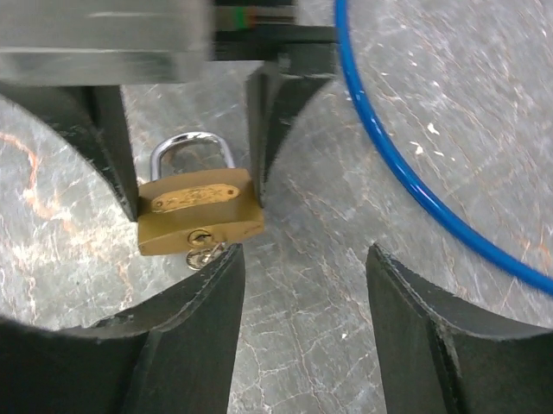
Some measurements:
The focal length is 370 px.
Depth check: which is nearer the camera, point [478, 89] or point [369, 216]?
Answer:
That would be point [369, 216].
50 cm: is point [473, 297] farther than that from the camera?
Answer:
no
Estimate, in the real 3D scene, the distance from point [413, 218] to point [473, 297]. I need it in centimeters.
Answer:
That's roughly 7.4 cm.
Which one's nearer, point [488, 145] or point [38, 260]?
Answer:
Point [38, 260], by the look of it.
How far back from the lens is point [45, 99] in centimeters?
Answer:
The depth is 13.4 cm.
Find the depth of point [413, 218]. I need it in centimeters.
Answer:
That's 28.2 cm.
